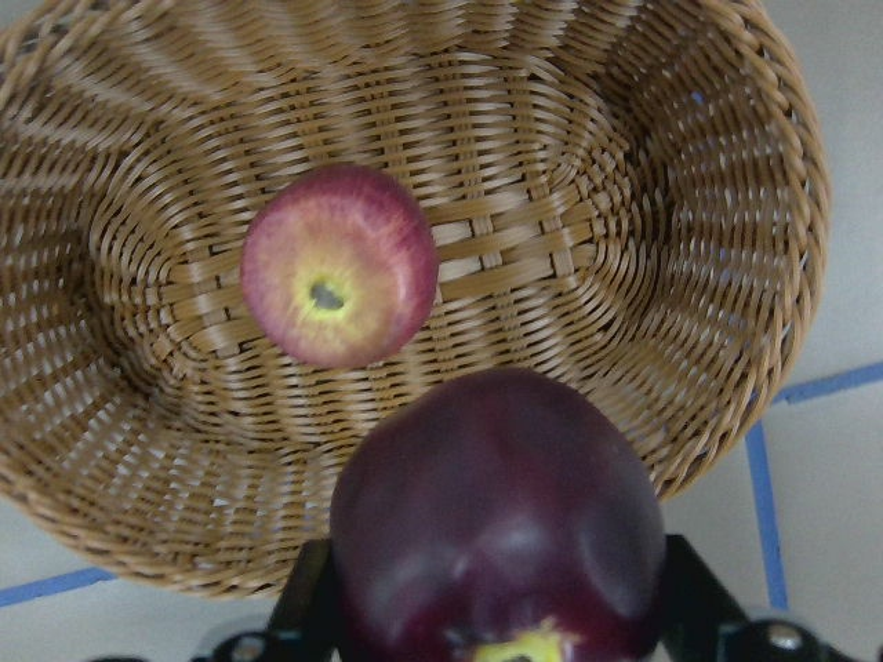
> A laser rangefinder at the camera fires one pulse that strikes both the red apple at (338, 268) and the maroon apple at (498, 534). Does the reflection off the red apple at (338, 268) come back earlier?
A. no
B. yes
A
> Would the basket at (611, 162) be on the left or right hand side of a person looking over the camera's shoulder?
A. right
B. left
A
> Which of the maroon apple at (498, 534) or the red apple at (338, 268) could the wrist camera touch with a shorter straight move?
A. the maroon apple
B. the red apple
A
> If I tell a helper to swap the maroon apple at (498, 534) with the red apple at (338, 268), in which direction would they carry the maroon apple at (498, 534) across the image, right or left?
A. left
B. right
A
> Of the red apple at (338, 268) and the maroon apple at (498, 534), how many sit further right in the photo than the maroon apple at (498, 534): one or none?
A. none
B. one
A
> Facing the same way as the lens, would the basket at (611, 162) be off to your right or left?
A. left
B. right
B
